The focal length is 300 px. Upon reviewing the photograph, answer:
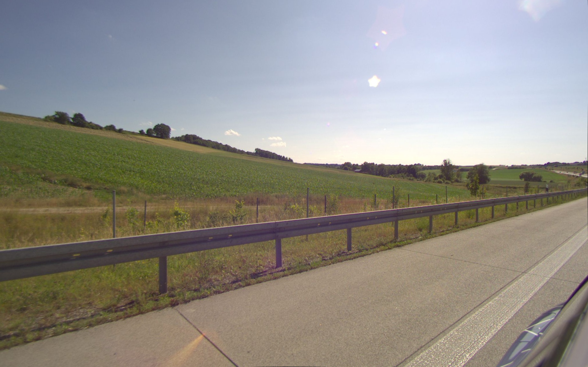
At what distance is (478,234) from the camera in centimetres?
858

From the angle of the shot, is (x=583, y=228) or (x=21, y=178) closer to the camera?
(x=583, y=228)

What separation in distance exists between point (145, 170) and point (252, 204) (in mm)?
20562

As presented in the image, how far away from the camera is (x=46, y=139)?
210 ft

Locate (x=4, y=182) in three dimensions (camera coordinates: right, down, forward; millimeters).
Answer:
(-25858, 201, 27482)

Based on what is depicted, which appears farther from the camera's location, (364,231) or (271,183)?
(271,183)

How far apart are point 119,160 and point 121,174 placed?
14408 millimetres

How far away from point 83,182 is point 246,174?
1214 inches

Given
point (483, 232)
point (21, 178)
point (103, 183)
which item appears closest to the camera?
point (483, 232)

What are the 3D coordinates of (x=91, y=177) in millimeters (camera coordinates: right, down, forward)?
(-20976, -209, 32049)

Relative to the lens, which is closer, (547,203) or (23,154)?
(547,203)

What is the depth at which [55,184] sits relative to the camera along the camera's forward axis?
29.3 m

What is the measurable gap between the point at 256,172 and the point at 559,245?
64311 mm

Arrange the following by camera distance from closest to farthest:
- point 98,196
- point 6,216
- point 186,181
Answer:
point 6,216
point 98,196
point 186,181

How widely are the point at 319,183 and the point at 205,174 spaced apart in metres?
26.0

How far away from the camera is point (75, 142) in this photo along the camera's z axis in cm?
6700

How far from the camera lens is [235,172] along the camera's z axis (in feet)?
207

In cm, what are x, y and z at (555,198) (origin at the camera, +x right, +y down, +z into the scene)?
(1904, 126, 2178)

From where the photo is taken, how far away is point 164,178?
133 ft

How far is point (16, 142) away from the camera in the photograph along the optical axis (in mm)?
52519

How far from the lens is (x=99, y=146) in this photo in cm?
6801

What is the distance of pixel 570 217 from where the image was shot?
40.5 ft

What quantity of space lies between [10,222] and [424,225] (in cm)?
1984
